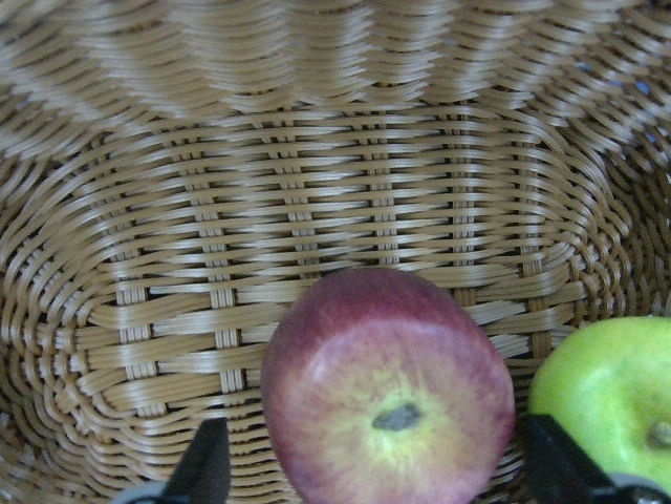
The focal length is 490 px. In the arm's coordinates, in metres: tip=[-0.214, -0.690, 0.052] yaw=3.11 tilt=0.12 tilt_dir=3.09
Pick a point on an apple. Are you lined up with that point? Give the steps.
Apple: at (388, 387)
Spot straight below the gripper: (373, 427)
Gap right in the image: about -0.001 m
Gap up in the image: about 0.026 m
Image right, in the arm's axes = (cos(yaw), sin(yaw)) = (cos(3.11), sin(3.11)) = (-1.000, 0.032)
Image up, in the arm's axes = (-sin(yaw), cos(yaw)) = (-0.032, -1.000)
Move = gap right * image right + gap up * image up = -0.001 * (-1.000, 0.032) + 0.026 * (-0.032, -1.000) = (0.000, -0.026) m
New position = tip + move = (-0.214, -0.690) + (0.000, -0.026) = (-0.214, -0.716) m
Distance to move = sqrt(0.000^2 + (-0.026)^2) = 0.026 m
Lined up (within 0.02 m)? 0.026 >= 0.02, so no
